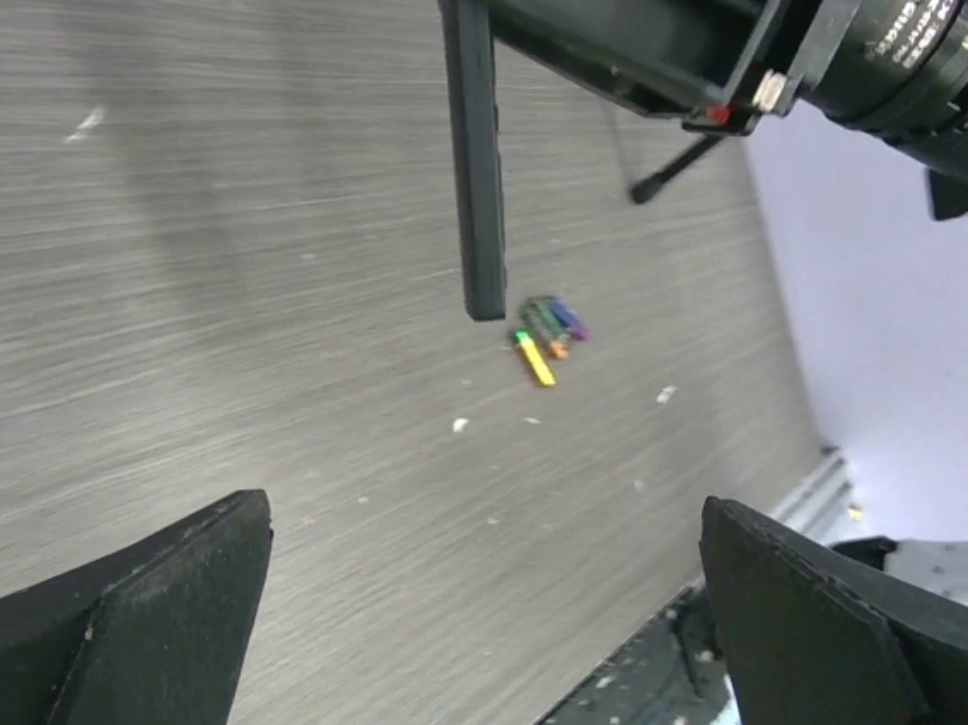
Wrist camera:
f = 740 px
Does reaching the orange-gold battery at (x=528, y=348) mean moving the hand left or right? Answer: right
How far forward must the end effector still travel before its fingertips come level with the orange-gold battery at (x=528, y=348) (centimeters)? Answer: about 26.5 centimeters
